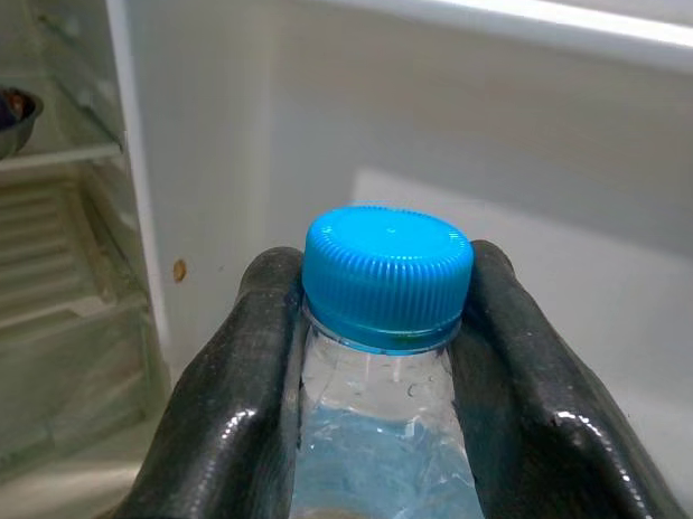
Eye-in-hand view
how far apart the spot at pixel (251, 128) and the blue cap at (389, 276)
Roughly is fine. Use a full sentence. The blue cap at (389, 276) lies at a distance from the spot at pixel (251, 128) of about 8 in.
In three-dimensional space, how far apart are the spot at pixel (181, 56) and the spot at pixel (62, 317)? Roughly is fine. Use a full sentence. The actual distance between the spot at pixel (181, 56) and the spot at pixel (62, 317) is close to 16 in.
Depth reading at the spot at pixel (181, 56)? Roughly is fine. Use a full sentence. The estimated depth of the spot at pixel (181, 56) from the camera is 7 in.
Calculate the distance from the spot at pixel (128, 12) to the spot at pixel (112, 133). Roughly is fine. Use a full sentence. The spot at pixel (128, 12) and the spot at pixel (112, 133) sit about 11 in from each other.
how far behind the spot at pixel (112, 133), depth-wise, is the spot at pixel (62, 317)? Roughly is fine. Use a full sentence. The camera's distance to the spot at pixel (62, 317) is greater than its distance to the spot at pixel (112, 133) by 3 in.
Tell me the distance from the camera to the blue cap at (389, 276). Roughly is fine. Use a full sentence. Relative to the camera, the blue cap at (389, 276) sits at a depth of 3 in.
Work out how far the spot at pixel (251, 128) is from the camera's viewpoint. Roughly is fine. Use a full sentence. Seen from the camera, the spot at pixel (251, 128) lies at a depth of 10 in.
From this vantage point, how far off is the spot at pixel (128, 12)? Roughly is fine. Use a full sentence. The spot at pixel (128, 12) has a depth from the camera of 6 in.
